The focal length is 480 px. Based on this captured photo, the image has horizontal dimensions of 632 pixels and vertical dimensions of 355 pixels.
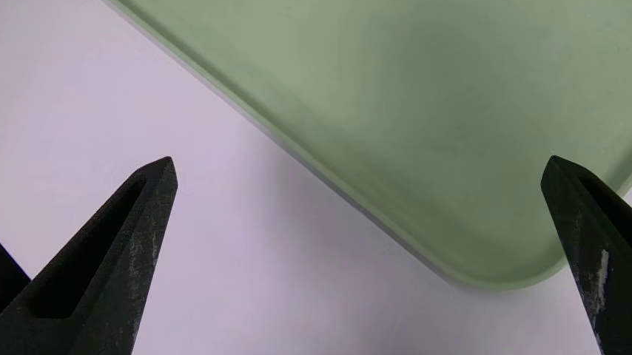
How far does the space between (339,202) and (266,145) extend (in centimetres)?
4.6

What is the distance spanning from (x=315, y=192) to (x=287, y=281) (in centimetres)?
4.3

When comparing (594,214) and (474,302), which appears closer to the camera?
(594,214)

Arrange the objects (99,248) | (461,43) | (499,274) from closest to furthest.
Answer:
(99,248) → (499,274) → (461,43)

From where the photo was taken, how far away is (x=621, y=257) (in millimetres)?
82

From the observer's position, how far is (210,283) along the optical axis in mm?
229

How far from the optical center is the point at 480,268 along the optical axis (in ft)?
0.65

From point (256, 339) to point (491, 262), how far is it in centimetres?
10.9

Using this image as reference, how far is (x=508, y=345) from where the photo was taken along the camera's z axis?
19.3cm

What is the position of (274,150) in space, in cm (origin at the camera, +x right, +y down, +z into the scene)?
(-2.0, -1.3, 23.4)

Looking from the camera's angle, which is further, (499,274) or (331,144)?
(331,144)

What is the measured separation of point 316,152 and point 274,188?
2.6cm

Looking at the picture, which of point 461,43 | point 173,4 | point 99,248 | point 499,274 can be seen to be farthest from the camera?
point 173,4

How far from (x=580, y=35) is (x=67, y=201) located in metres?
0.26

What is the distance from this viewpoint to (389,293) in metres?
0.21

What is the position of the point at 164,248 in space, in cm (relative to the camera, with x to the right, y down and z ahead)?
(-7.5, 3.6, 23.8)

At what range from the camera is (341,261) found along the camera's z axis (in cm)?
21.6

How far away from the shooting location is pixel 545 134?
0.668 feet

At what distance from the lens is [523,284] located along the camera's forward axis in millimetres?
186

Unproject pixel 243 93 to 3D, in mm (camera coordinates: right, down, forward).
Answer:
(-36, -42, 242)

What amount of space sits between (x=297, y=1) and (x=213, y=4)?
0.05m

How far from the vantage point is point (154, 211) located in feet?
0.35

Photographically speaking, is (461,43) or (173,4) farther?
(173,4)
